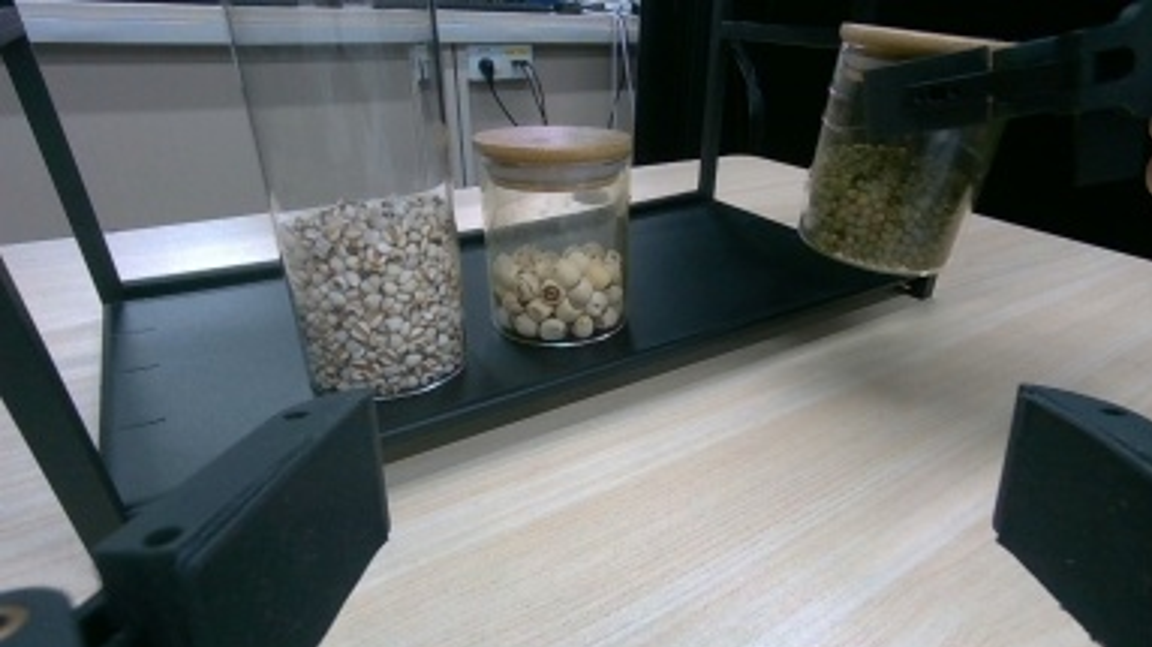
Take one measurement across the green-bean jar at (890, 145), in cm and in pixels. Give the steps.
Real span ≈ 6.9 cm
Opposite edges: (818, 130), (988, 167)
Apparent span = √((988 - 818)² + (167 - 130)²) = 174 px
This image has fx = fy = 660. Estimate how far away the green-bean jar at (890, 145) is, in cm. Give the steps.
Distance from the camera = focal length × real span / apparent span = 660 × 6.9 / 174 = 26.2 cm
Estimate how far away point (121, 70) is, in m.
1.518
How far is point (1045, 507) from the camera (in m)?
0.087
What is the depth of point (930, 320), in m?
0.376
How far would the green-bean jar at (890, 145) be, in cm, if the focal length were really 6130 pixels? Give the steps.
Distance from the camera = focal length × real span / apparent span = 6130 × 6.9 / 174 = 243.1 cm
